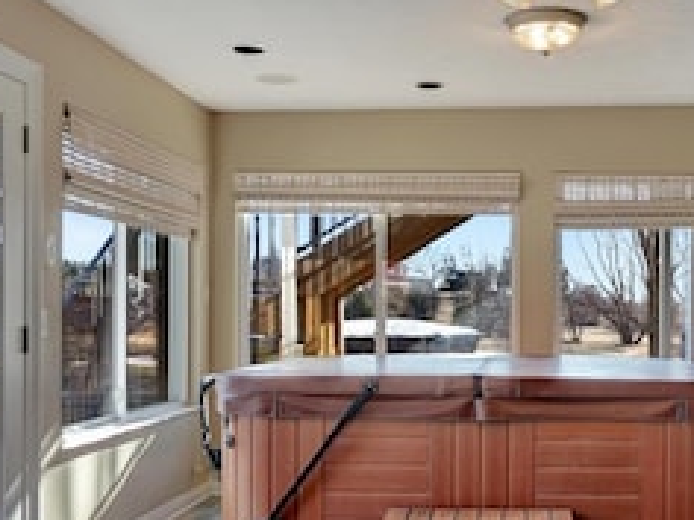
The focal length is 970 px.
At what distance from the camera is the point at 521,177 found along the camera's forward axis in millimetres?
5961

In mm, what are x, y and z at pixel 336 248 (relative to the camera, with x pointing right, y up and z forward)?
(-33, 67, 6409)

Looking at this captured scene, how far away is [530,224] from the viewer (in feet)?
19.6

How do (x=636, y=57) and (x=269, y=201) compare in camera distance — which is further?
(x=269, y=201)

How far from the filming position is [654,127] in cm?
582

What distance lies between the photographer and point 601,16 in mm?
4145

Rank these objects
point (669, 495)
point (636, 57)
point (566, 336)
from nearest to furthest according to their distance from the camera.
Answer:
1. point (669, 495)
2. point (636, 57)
3. point (566, 336)

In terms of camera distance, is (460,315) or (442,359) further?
(460,315)

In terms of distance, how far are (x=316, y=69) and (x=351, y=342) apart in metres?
1.91

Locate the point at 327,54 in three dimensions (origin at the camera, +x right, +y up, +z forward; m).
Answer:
(-0.06, 1.01, 4.98)

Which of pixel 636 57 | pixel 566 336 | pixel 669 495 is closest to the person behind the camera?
pixel 669 495

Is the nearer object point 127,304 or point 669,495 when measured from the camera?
point 669,495

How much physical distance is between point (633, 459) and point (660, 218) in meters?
2.33

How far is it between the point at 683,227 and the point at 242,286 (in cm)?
283

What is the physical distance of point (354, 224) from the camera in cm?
635

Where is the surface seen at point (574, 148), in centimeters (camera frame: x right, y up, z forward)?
(143, 69, 592)

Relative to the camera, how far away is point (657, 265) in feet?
19.4

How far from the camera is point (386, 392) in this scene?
407 centimetres

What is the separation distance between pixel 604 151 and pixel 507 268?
95 cm

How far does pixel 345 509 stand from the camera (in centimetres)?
409

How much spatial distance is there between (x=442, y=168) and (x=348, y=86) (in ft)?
2.69

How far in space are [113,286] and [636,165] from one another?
310 cm

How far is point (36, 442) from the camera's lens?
4.18 m
